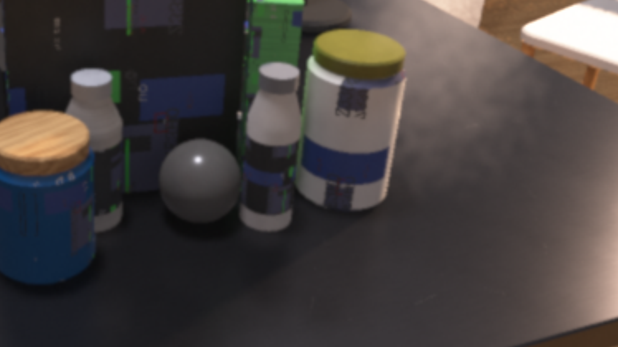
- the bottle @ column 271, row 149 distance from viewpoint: 63.8 cm
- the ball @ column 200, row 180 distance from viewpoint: 63.3 cm
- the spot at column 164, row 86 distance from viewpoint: 65.8 cm
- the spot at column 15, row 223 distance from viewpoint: 54.9 cm
